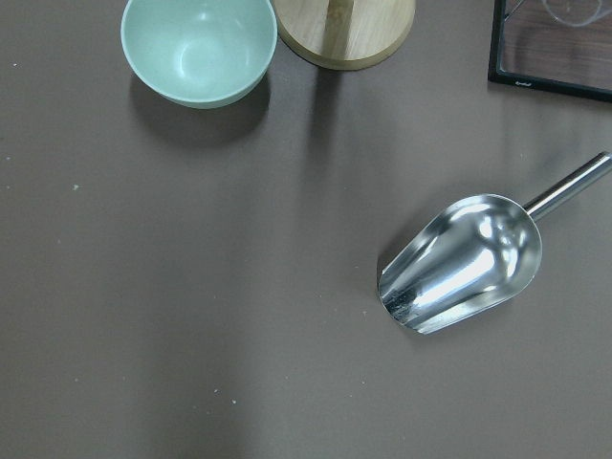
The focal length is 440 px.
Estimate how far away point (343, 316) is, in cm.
41.3
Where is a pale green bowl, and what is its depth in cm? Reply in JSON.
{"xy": [201, 52], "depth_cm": 42.9}
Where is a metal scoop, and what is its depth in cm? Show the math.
Pixel: (474, 257)
Edge pixels: (482, 194), (523, 288)
Size in pixels = √((523 − 482)² + (288 − 194)²) = 103 px
Actual size ≈ 9.0 cm
Depth = focal length × actual size / size in pixels = 440 × 9.0 / 103 = 38.4 cm
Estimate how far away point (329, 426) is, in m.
0.40
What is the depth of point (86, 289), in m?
0.40
